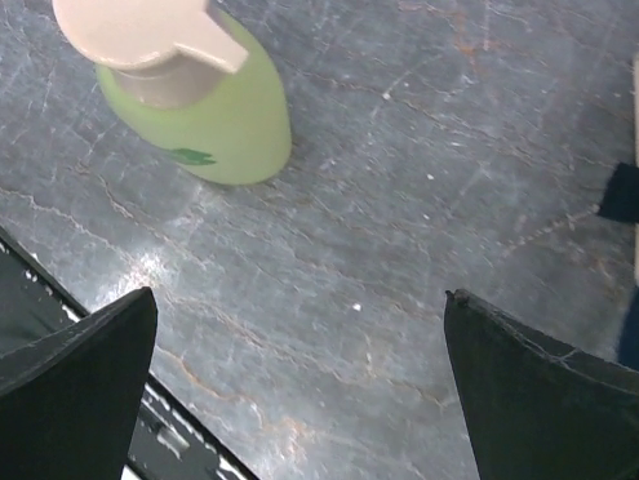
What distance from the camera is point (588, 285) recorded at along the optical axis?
329mm

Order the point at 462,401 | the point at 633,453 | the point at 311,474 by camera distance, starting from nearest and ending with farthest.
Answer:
the point at 633,453
the point at 462,401
the point at 311,474

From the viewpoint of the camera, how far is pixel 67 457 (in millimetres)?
93

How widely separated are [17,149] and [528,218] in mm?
339

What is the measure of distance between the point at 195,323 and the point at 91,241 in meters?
0.087

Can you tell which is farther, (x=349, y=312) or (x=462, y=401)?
(x=349, y=312)

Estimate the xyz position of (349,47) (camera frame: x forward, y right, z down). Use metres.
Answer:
(0.334, 0.019, -0.127)

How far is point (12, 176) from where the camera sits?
0.326 meters

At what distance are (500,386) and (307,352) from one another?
0.225 metres

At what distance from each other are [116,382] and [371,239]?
0.748 ft

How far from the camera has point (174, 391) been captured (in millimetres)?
321

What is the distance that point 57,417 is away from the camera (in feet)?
0.294

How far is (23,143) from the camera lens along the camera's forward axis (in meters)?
0.327

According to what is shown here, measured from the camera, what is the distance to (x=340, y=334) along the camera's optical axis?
325mm

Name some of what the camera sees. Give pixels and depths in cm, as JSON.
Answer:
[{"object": "glossy green spout bottle", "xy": [218, 112], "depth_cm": 20.1}]

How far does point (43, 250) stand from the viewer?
324 millimetres

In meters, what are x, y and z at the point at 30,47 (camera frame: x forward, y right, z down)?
(0.331, -0.193, -0.129)

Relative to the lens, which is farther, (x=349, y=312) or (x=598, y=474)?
(x=349, y=312)
